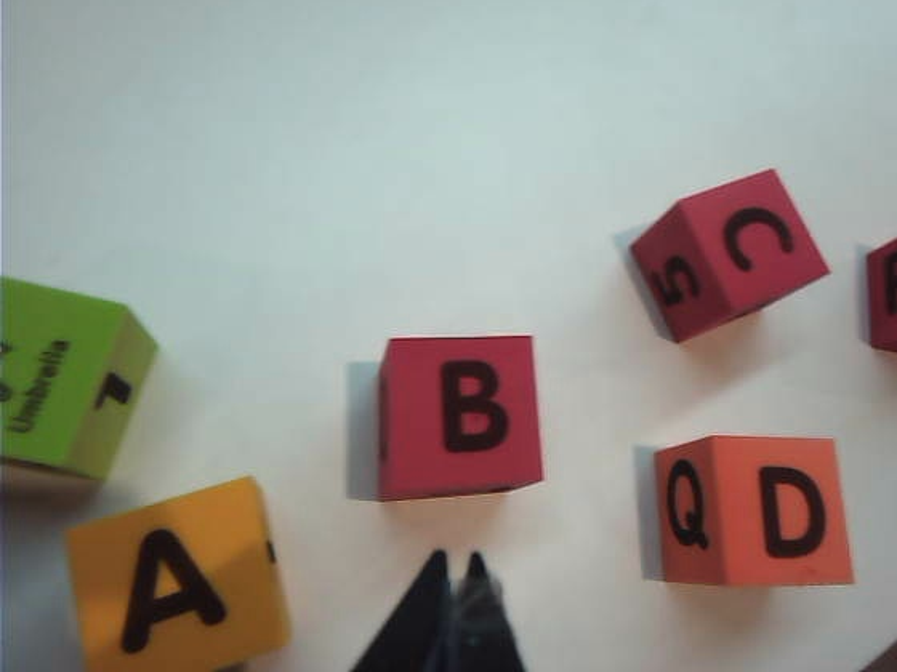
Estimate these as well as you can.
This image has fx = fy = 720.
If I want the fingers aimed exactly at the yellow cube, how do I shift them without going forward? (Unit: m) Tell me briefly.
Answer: Needs 0.089 m to the left and 0.092 m down to point at the yellow cube.
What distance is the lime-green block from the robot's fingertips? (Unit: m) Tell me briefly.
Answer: Around 0.176 m, I'd say.
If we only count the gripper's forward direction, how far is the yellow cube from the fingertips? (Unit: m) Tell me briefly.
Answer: Around 0.074 m to go.
